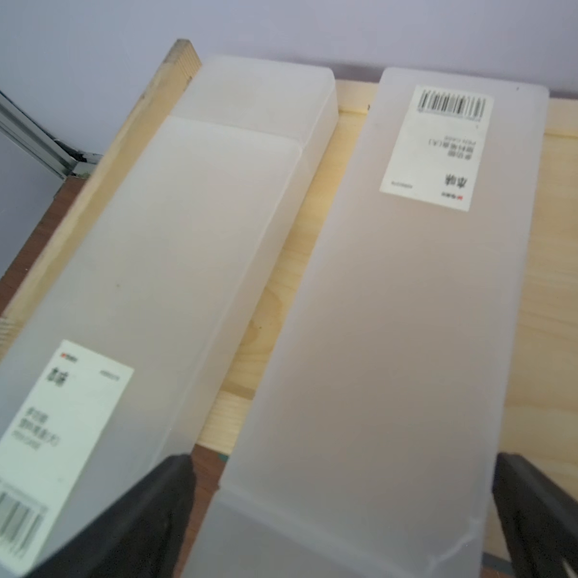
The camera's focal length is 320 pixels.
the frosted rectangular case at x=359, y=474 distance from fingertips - 0.8 cm
